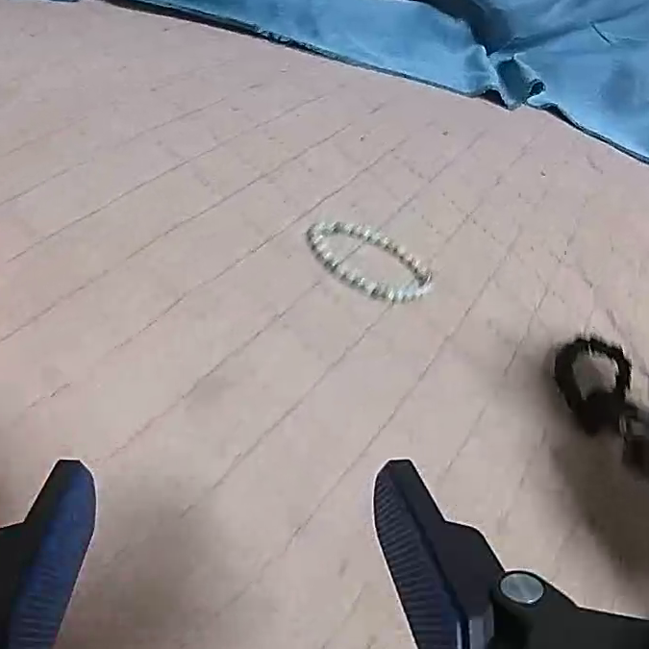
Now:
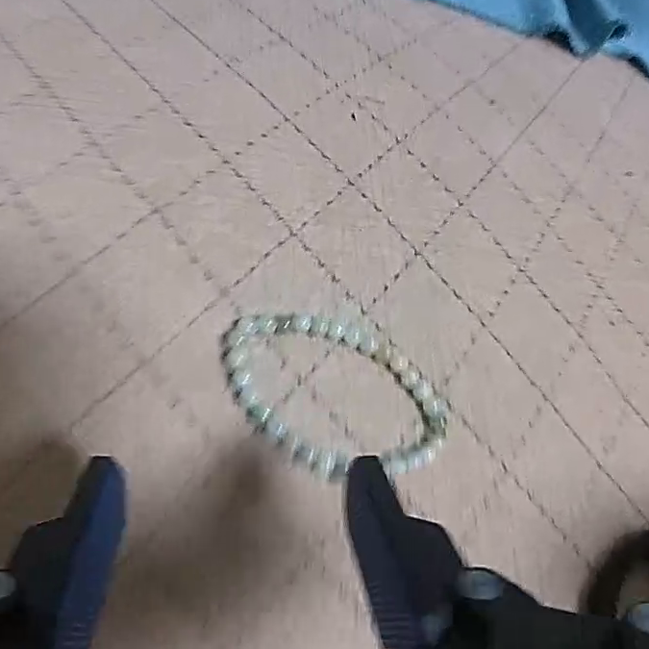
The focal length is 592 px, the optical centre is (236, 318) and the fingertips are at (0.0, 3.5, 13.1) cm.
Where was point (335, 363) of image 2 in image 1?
[367, 248]
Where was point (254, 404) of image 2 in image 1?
[327, 260]
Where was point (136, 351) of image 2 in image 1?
[264, 234]
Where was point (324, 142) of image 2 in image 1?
[348, 150]
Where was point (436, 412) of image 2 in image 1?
[425, 274]
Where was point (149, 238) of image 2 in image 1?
[263, 187]
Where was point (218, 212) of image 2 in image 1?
[296, 178]
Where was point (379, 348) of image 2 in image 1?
[389, 243]
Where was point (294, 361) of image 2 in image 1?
[345, 246]
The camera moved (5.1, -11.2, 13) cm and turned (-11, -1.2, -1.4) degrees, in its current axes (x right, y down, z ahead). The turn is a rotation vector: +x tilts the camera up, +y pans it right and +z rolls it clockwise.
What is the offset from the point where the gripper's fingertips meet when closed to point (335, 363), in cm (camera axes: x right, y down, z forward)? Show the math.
Match in image 1: (367, 248)
Lens distortion: small
With the camera's turn undone = (367, 248) rotated by (11, 1.2, 1.4) degrees = (389, 132)
Parallax in y = 132 − 363 = -231 px
Pixels from centre = 132 − 318 = -186 px
Depth = (focal length × move down − pixels from centre × move ahead) / parallax = (592 × (-11.2) − (-186) × 13) / (-231) = (-6630.4 − (-2418)) / (-231) = -4212.4 / (-231) = 18.2 cm
Right of the camera = (x − centre x) × depth / focal length = (335 − 236) × 18.2 / 592 = 3.0 cm
Down from the camera = (y − centre y) × depth / focal length = (363 − 318) × 18.2 / 592 = 1.4 cm
From the fingertips = (right, down, depth) − fingertips = (3.0, 1.4, 18.2) − (0.0, 3.5, 13.1) = (3.0, -2.1, 5.1) cm
If I closed now, would that point be between the fingertips? no
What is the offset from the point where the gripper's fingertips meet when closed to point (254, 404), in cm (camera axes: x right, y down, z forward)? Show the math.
Match in image 1: (327, 260)
Lens distortion: small
With the camera's turn undone = (327, 260) rotated by (11, 1.2, 1.4) degrees = (346, 144)
Parallax in y = 144 − 404 = -260 px
Pixels from centre = 144 − 318 = -174 px
Depth = (focal length × move down − pixels from centre × move ahead) / parallax = (592 × (-11.2) − (-174) × 13) / (-260) = (-6630.4 − (-2262)) / (-260) = -4368.4 / (-260) = 16.8 cm
Right of the camera = (x − centre x) × depth / focal length = (254 − 236) × 16.8 / 592 = 0.5 cm
Down from the camera = (y − centre y) × depth / focal length = (404 − 318) × 16.8 / 592 = 2.4 cm
From the fingertips = (right, down, depth) − fingertips = (0.5, 2.4, 16.8) − (0.0, 3.5, 13.1) = (0.5, -1.1, 3.7) cm
If I closed now, would that point be between the fingertips? no
